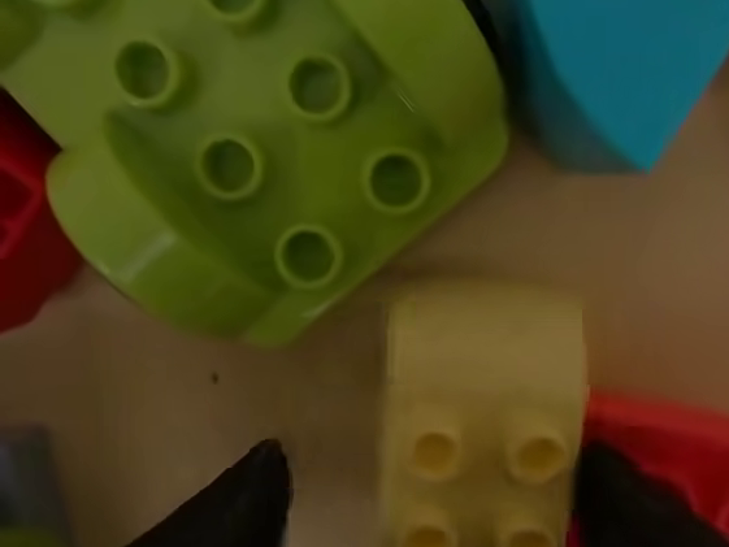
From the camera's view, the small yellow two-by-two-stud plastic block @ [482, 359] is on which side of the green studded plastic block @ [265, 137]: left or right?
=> right
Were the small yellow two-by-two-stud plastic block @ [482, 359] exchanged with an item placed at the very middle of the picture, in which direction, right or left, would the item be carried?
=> right
